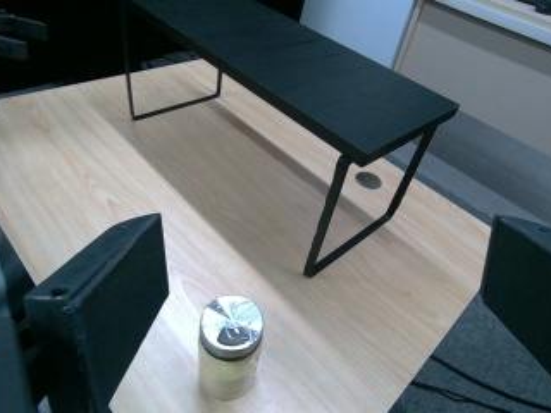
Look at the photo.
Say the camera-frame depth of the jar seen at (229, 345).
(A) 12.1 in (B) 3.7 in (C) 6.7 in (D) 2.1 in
A
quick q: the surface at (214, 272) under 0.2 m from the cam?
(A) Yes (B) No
B
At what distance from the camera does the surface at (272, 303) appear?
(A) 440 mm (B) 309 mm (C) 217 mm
A
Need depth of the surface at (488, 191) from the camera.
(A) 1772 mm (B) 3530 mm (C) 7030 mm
A
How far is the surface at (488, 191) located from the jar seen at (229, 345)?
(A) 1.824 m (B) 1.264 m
A
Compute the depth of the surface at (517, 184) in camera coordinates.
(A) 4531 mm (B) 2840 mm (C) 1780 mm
C
